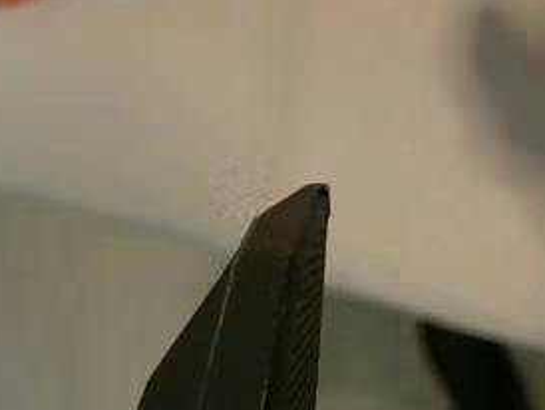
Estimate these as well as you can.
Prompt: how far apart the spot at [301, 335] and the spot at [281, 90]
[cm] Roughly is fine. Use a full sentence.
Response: The distance of the spot at [301, 335] from the spot at [281, 90] is about 16 centimeters.

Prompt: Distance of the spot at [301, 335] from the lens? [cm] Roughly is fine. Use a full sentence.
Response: Measured from the camera, the spot at [301, 335] is 9 centimeters away.

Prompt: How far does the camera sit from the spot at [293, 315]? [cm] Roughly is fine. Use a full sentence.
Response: Seen from the camera, the spot at [293, 315] lies at a depth of 9 centimeters.

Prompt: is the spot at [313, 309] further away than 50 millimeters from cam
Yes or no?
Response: Yes

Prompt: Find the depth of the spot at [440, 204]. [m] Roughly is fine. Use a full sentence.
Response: The spot at [440, 204] has a depth from the camera of 0.22 meters.

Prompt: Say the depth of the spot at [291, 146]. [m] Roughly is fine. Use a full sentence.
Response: The spot at [291, 146] lies at roughly 0.25 meters from the camera.

